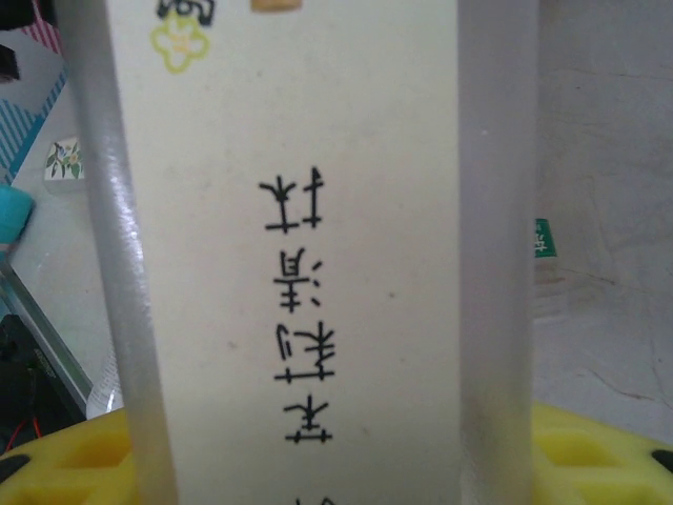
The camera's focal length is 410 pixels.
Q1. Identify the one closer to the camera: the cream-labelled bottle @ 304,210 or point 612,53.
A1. the cream-labelled bottle @ 304,210

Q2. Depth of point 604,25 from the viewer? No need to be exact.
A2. 23 centimeters

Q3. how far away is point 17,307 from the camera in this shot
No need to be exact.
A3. 46 centimeters

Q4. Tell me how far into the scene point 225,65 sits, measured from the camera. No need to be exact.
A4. 5 centimeters

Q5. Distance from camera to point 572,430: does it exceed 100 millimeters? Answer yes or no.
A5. no

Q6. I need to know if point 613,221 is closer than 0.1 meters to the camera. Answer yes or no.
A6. no

